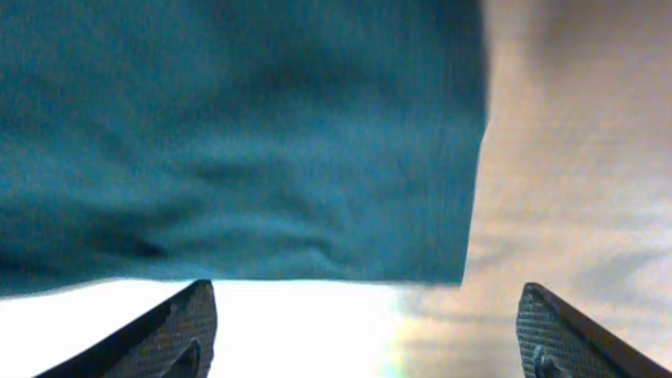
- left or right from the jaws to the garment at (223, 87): Left
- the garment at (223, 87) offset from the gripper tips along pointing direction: 5.5 cm
